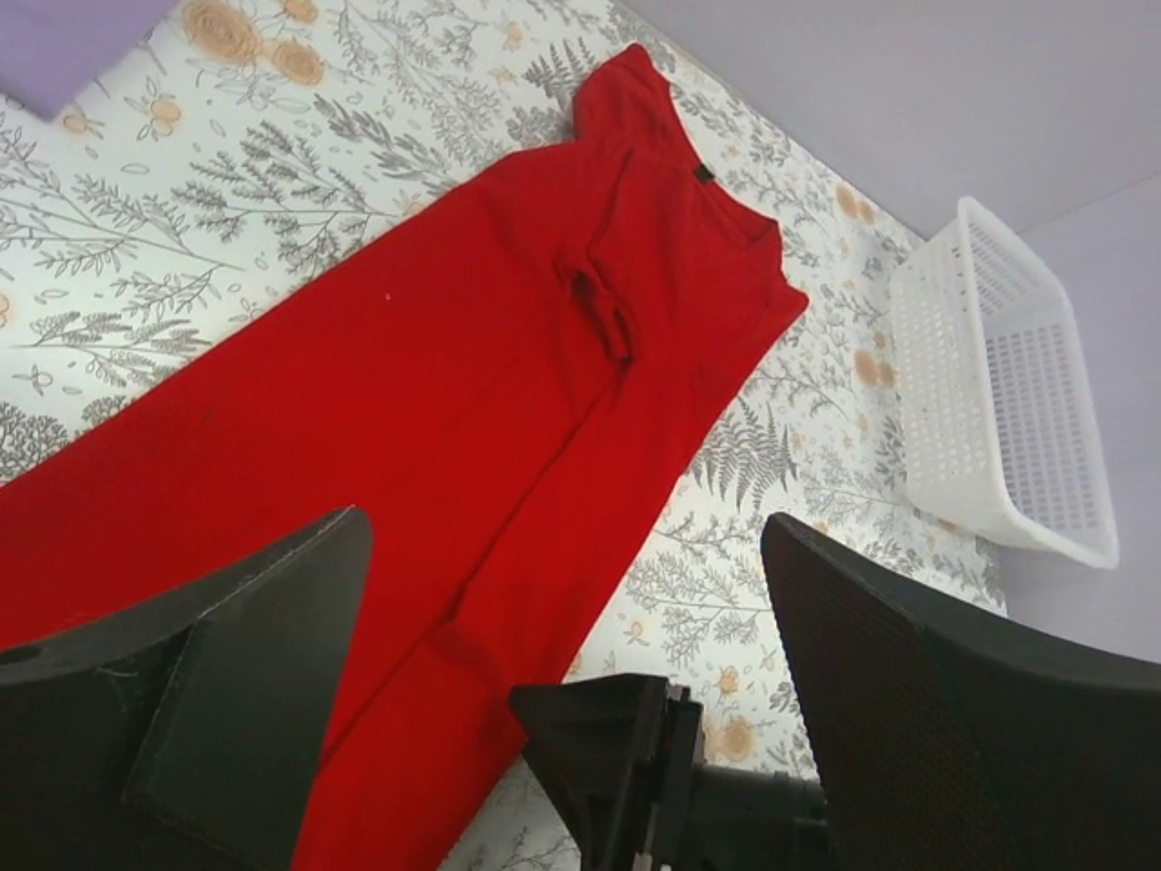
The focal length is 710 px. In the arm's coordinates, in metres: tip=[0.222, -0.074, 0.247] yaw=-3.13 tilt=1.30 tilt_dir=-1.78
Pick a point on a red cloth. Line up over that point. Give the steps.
Red cloth: at (505, 380)
Where the gripper would land: (250, 617)
Error right in the image ≈ 0.127 m
Error up in the image ≈ 0.150 m
Image right, in the arm's axes = (cos(yaw), sin(yaw)) = (cos(-3.13), sin(-3.13)) = (-1.000, -0.012)
Image up, in the arm's axes = (-sin(yaw), cos(yaw)) = (0.012, -1.000)
Move = error right * image right + error up * image up = 0.127 * (-1.000, -0.012) + 0.150 * (0.012, -1.000) = (-0.125, -0.152) m
New position = tip + move = (0.222, -0.074) + (-0.125, -0.152) = (0.097, -0.226) m
Distance to move = sqrt((-0.125)^2 + (-0.152)^2) = 0.197 m
Lined up to begin with (within 0.02 m)? 0.197 >= 0.02, so no
